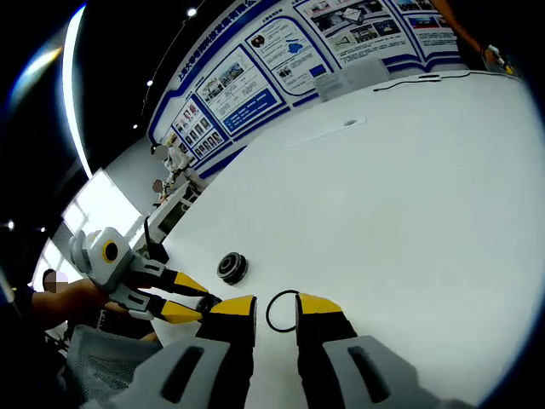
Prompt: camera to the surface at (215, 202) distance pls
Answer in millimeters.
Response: 546 millimeters

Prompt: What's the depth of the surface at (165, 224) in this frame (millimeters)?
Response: 2318 millimeters

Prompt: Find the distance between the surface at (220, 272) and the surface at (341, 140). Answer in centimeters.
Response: 34.9 centimeters

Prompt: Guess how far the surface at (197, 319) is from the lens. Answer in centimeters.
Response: 17.2 centimeters

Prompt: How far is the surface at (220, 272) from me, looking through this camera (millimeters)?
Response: 221 millimeters

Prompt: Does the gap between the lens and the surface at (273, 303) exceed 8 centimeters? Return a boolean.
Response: true

